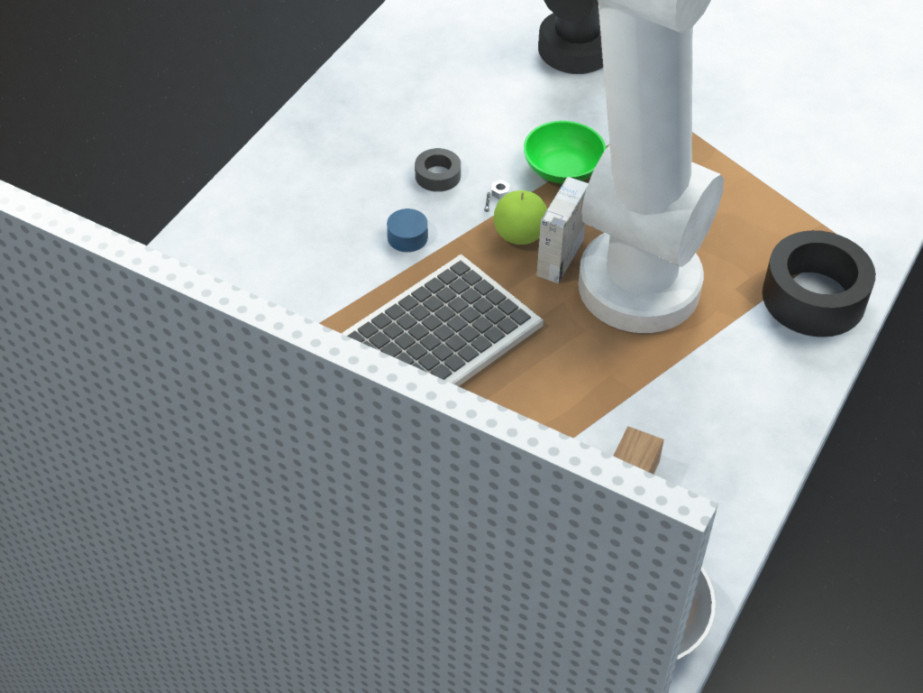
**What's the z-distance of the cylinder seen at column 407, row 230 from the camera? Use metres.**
1.63 m

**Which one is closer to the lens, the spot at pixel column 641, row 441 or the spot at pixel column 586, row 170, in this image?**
the spot at pixel column 641, row 441

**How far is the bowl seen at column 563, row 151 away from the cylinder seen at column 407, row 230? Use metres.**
0.24 m

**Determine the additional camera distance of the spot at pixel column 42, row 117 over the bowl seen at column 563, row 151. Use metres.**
0.95 m

